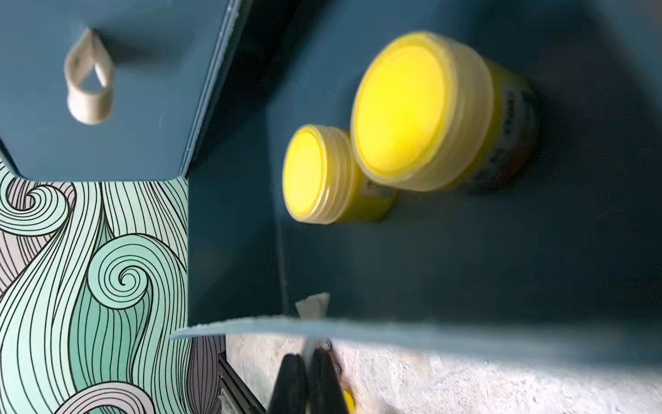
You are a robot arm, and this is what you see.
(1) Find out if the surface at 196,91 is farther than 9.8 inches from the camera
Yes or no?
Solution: No.
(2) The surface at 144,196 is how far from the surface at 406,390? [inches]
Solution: 24.3 inches.
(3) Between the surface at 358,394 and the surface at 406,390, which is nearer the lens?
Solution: The surface at 406,390.
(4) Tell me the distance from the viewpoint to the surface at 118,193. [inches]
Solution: 23.1 inches.
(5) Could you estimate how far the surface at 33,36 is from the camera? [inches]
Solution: 2.9 inches.
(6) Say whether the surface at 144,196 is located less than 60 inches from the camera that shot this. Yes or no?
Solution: Yes.
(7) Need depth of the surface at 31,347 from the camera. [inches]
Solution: 19.5 inches.
